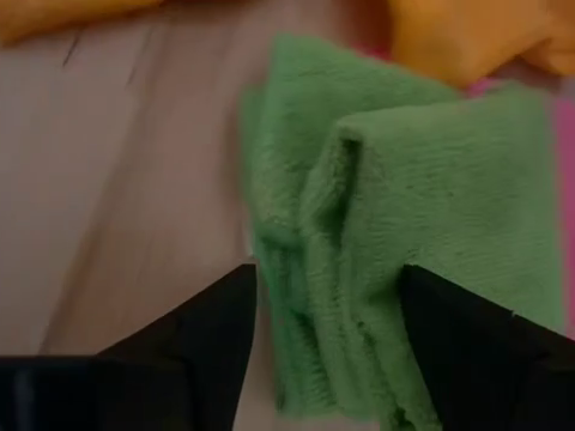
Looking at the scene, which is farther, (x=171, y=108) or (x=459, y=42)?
(x=459, y=42)

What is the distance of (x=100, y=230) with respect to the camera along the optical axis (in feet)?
0.339

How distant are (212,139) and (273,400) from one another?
0.266ft

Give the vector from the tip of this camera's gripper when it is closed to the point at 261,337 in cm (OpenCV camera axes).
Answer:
(-2.2, 1.7, 0.8)

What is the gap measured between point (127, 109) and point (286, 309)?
0.072m

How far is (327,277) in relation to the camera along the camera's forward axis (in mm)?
100

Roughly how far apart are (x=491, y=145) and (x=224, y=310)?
0.088 metres

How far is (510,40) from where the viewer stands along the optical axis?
0.524ft

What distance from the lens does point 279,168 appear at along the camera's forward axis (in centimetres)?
10.6

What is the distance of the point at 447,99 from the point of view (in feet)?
0.400

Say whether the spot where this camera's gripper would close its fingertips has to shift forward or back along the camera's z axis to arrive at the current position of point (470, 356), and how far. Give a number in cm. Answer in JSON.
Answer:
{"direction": "back", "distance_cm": 3.7}

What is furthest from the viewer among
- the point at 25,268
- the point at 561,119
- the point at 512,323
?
the point at 561,119

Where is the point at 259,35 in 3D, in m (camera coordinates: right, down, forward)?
(-0.009, -0.060, 0.129)

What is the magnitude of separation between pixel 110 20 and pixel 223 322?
0.092 metres

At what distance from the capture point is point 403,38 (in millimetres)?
143

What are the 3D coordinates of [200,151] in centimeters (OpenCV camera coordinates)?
(-2.6, -1.9, 11.7)

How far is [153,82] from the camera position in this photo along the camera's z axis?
0.373 ft

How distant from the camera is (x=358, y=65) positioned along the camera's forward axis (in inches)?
4.40

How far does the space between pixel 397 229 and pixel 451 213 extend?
1.9 centimetres

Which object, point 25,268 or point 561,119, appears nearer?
point 25,268

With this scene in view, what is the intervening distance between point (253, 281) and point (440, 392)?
0.166 ft

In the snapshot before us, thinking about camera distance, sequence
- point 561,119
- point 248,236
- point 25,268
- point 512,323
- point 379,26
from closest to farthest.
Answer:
point 512,323 → point 25,268 → point 248,236 → point 379,26 → point 561,119

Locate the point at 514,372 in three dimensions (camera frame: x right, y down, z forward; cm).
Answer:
(3.6, 2.5, 6.0)

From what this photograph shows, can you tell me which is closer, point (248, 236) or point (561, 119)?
point (248, 236)

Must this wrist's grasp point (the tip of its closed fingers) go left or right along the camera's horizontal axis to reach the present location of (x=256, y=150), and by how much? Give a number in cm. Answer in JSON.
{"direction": "left", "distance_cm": 2.2}

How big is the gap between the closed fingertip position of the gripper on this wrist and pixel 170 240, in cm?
4.9

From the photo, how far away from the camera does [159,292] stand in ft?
0.353
